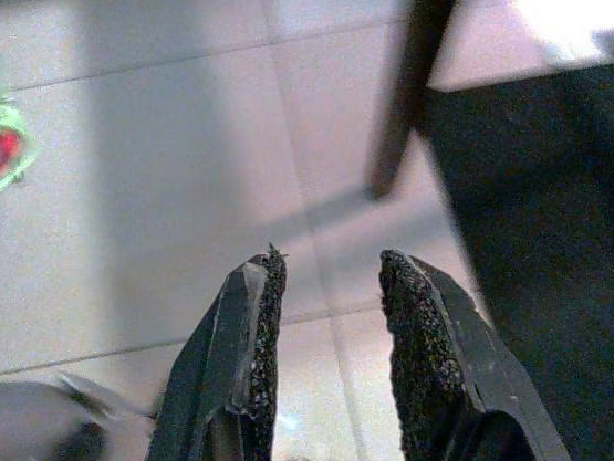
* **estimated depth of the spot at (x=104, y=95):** 903 millimetres
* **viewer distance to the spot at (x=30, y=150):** 852 millimetres
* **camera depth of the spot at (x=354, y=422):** 621 millimetres
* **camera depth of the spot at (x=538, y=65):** 862 millimetres
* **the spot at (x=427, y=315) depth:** 85 millimetres
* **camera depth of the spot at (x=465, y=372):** 74 millimetres
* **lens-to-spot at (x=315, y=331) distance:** 670 millimetres
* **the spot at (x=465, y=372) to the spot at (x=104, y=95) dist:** 989 millimetres
